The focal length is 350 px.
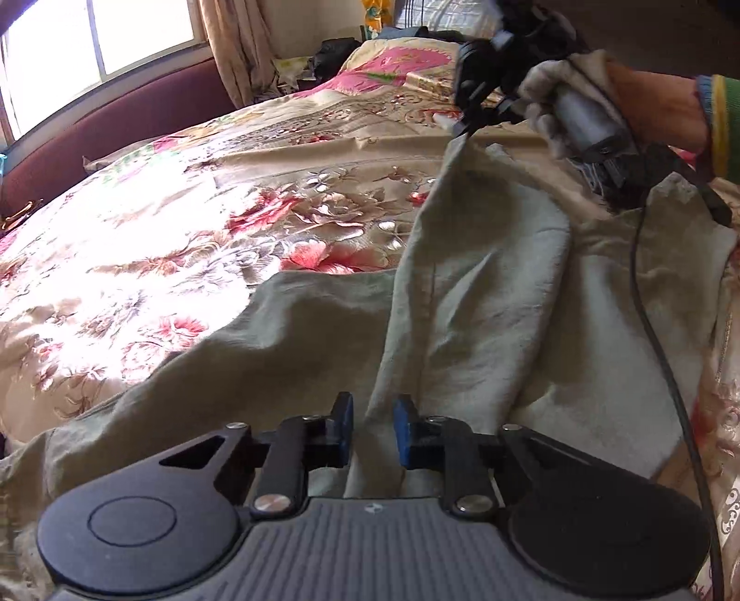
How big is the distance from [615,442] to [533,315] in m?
0.086

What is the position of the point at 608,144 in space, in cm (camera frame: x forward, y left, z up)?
(18.1, -16.9, 12.9)

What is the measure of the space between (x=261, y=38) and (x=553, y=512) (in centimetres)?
235.6

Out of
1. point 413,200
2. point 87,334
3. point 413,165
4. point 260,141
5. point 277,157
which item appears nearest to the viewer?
point 87,334

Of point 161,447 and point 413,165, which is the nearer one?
point 161,447

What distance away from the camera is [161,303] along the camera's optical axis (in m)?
0.262

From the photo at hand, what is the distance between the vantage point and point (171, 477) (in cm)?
6.1

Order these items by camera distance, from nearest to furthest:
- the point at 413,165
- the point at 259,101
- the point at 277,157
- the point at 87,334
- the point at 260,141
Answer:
1. the point at 87,334
2. the point at 413,165
3. the point at 277,157
4. the point at 260,141
5. the point at 259,101

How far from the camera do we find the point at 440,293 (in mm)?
197

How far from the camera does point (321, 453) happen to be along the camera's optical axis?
9.9cm

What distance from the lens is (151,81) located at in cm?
131.8

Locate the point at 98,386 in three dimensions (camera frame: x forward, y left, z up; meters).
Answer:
(0.190, 0.201, -0.047)

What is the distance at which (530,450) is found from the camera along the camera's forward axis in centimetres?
8.2

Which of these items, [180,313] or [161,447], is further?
[180,313]

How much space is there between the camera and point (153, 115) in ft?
4.580

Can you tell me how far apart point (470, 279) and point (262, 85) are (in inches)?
84.49

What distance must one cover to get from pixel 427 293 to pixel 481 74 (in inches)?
8.50

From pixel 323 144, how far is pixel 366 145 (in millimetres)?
70

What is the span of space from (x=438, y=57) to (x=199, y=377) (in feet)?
3.241

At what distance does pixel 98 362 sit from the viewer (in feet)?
0.686

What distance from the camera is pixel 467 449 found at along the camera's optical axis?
84 millimetres

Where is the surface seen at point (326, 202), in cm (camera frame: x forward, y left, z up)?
(36.0, 5.2, 13.2)

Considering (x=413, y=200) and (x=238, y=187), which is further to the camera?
(x=238, y=187)
